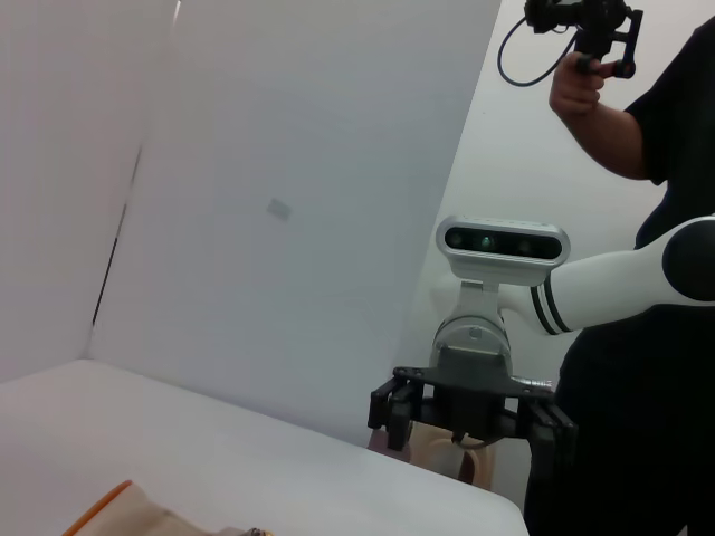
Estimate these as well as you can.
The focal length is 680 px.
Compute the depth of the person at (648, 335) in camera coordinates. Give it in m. 0.896 m
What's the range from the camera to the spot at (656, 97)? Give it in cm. 97.3 cm
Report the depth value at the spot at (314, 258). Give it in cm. 90.6 cm
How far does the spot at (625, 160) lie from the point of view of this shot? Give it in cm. 100.8 cm
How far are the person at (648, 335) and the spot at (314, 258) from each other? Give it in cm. 44.8 cm
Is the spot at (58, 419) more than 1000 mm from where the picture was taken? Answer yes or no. no
